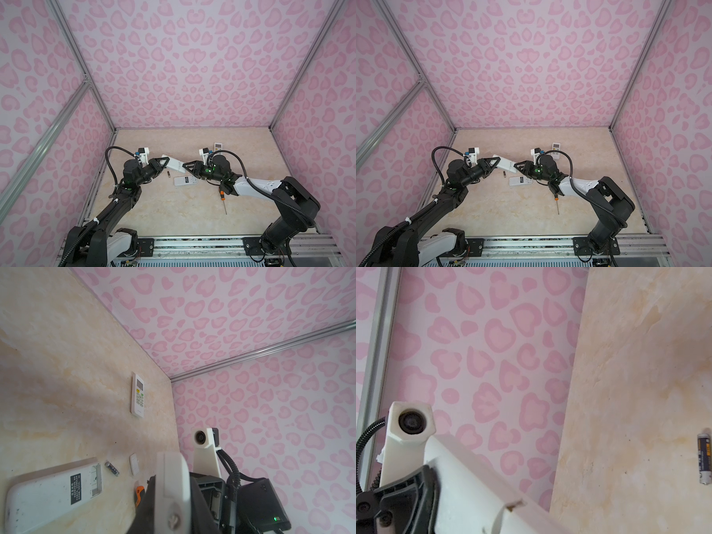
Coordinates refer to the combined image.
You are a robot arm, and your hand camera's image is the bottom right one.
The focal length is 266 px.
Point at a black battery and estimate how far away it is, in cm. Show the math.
Position in the image: (705, 459)
Opposite edges: (704, 433), (706, 484)
Size in the image = √((706 − 704)² + (484 − 433)²) = 51 px
Actual size ≈ 4.4 cm
Depth = focal length × actual size / size in the image = 266 × 4.4 / 51 = 22.9 cm
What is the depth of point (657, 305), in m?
0.34
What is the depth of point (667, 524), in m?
0.28
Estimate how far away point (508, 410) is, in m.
0.64
